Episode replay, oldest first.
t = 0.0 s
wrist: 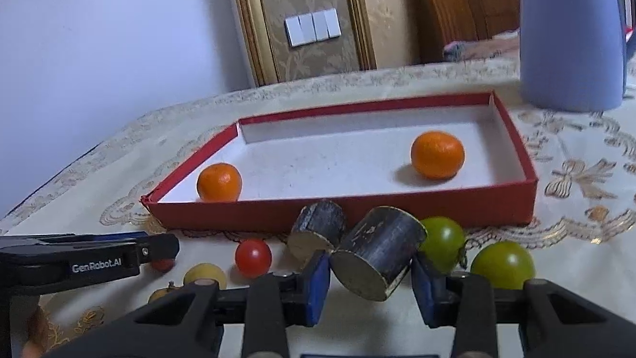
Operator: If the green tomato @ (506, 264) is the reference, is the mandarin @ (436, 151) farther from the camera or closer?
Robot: Farther.
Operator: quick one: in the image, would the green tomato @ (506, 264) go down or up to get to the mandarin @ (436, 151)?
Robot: Up.
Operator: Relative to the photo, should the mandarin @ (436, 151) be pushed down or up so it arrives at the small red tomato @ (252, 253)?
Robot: Down.
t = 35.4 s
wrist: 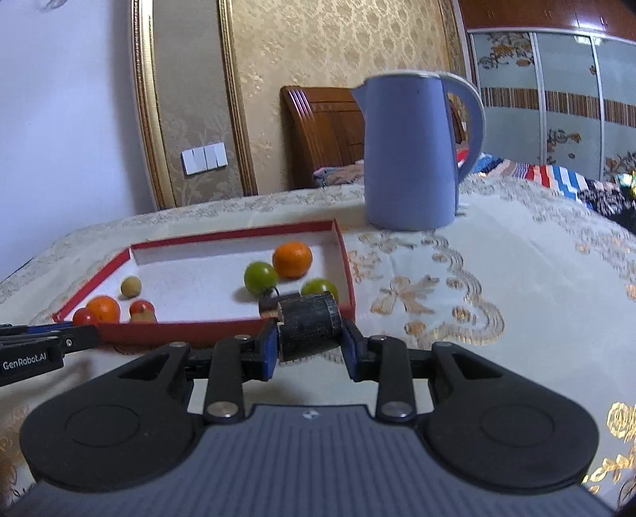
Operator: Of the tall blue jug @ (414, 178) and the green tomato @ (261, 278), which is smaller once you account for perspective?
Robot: The green tomato.
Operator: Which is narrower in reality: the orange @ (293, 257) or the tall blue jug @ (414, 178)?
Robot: The orange.
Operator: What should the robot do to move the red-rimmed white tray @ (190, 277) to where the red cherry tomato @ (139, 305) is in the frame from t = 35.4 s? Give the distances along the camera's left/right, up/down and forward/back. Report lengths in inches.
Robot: 0.8 inches to the left, 0.9 inches down and 3.7 inches back.
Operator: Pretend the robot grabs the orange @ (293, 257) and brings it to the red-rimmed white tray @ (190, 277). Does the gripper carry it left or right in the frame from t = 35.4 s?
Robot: Left.
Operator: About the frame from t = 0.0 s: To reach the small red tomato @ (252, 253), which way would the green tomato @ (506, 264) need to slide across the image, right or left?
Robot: Left.
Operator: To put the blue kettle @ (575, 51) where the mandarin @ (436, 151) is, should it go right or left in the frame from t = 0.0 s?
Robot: Left.
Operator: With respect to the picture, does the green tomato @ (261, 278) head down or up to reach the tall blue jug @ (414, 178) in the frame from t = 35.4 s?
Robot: Up.
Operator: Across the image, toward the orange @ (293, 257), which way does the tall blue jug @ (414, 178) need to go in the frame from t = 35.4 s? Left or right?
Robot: Left.
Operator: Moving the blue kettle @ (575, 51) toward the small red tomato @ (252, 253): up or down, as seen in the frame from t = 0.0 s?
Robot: Down.
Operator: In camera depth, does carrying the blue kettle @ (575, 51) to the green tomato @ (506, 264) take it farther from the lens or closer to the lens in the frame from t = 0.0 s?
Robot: Closer.
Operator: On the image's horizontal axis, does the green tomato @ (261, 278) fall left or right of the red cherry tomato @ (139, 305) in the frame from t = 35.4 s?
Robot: Right.
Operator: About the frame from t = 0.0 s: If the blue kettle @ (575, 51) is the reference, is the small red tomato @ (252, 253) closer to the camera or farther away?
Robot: Closer.
